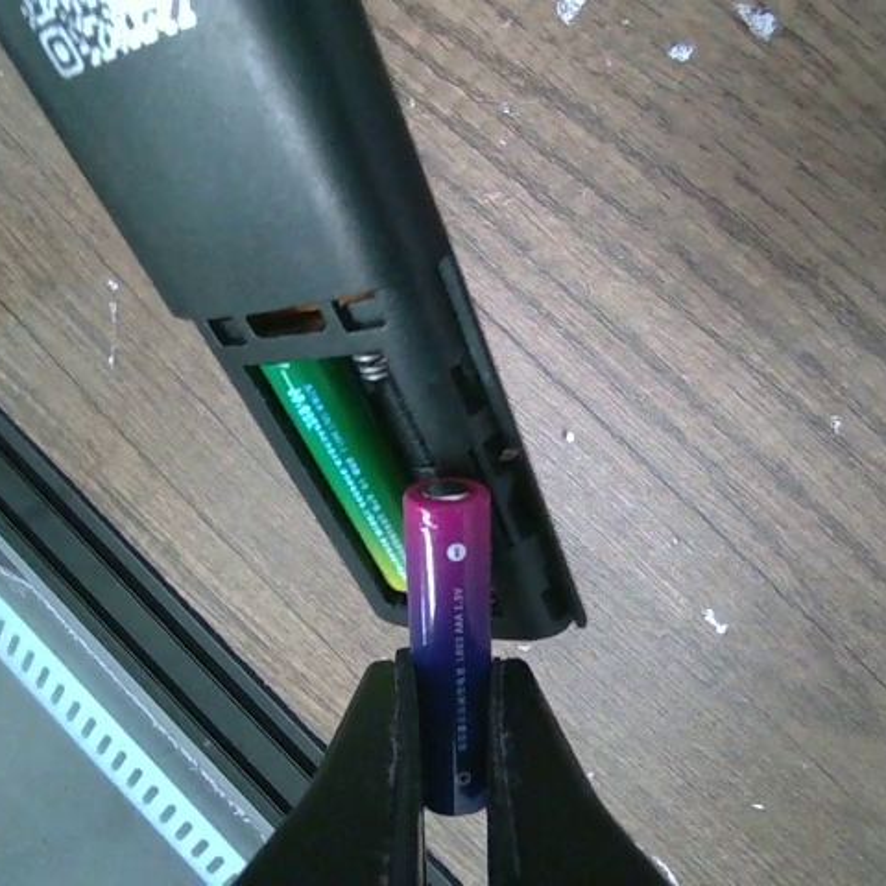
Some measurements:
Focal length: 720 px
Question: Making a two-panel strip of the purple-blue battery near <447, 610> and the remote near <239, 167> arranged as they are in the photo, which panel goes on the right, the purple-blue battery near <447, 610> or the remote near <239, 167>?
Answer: The purple-blue battery.

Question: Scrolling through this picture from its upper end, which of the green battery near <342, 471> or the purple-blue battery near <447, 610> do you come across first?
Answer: The green battery.

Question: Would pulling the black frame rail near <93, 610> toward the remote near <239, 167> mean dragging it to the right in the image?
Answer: Yes.

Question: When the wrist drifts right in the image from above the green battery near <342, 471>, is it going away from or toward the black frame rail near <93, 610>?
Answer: Away from.

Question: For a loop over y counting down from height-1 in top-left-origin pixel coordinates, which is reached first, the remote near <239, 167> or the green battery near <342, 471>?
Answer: The green battery.

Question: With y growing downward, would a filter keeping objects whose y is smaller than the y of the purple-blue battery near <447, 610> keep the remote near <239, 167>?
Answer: Yes.

